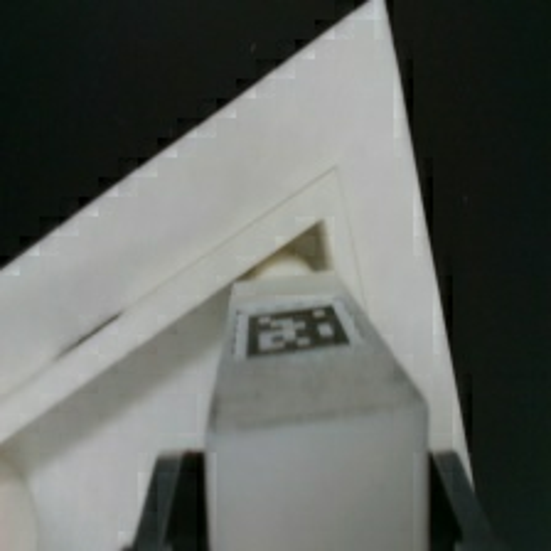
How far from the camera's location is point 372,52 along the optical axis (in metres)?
0.110

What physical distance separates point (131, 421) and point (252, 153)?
3.13 inches

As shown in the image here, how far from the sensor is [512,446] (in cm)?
14.9

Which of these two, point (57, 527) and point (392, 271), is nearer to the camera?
point (392, 271)

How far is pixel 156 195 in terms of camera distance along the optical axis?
0.118 metres

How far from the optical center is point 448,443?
12.1 centimetres

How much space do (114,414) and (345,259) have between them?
0.096 meters

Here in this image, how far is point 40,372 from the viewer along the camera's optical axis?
0.416 feet

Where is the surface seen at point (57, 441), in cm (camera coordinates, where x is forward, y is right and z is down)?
(15.4, -8.8, 3.8)

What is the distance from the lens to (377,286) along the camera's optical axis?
0.116 m

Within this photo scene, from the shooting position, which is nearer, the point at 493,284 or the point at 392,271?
the point at 392,271

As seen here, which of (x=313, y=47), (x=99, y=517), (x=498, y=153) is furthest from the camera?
(x=99, y=517)

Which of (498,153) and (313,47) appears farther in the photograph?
(498,153)

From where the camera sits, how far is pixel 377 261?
0.379 feet

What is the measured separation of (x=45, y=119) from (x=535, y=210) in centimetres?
17.8

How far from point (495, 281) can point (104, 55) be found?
5.85 inches

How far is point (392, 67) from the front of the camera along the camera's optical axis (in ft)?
0.362

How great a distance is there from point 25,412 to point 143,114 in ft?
0.226

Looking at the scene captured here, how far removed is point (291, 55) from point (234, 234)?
0.147 ft

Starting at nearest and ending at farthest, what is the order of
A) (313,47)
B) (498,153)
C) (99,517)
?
(313,47) → (498,153) → (99,517)

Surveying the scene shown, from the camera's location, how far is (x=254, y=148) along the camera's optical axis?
0.114 meters

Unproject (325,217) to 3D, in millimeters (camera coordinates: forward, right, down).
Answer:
(115, 14, -9)

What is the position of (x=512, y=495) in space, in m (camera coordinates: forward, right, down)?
(0.152, 0.091, 0.049)
